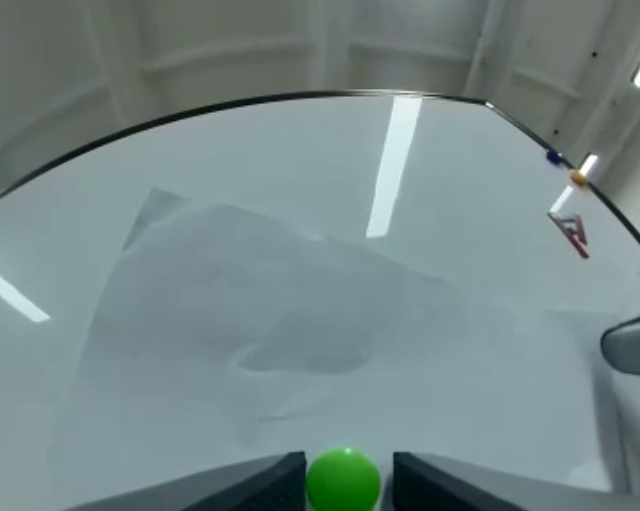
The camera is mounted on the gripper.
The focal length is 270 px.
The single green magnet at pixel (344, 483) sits 3 inches from the camera.
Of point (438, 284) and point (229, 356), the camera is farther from point (438, 284).
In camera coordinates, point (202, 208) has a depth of 8 inches.
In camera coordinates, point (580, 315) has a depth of 5 inches.
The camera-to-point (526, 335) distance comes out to 5 inches.
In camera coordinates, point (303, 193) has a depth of 8 inches.
